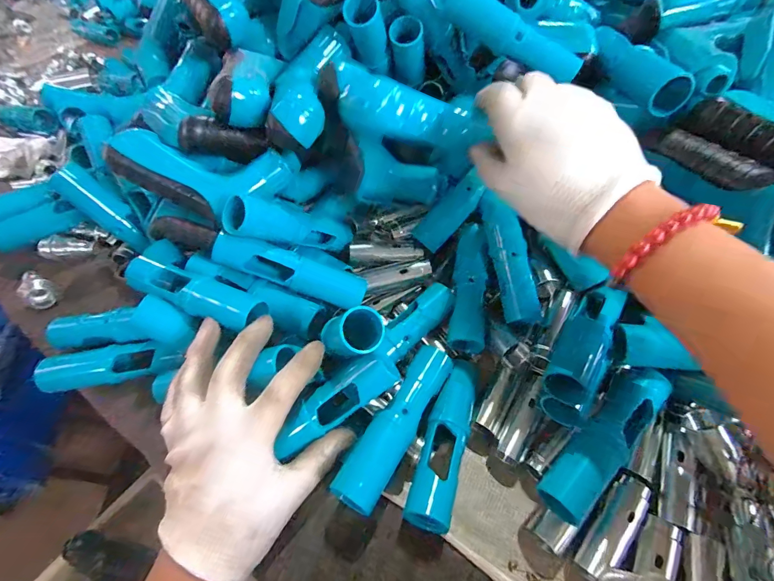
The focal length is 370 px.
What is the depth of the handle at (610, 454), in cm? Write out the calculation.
Endpoints: (657, 370), (553, 511)
Actual size ~ 12.1 cm
Size in the image = sqrt((657 - 553)**2 + (511 - 370)**2) = 175 px
Depth = focal length * actual size / size in the image = 370 * 12.1 / 175 = 25.6 cm
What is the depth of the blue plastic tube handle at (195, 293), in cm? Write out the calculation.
Endpoints: (128, 265), (265, 314)
Actual size ~ 11.3 cm
Size in the image = sqrt((265 - 128)**2 + (314 - 265)**2) = 145 px
Depth = focal length * actual size / size in the image = 370 * 11.3 / 145 = 28.8 cm
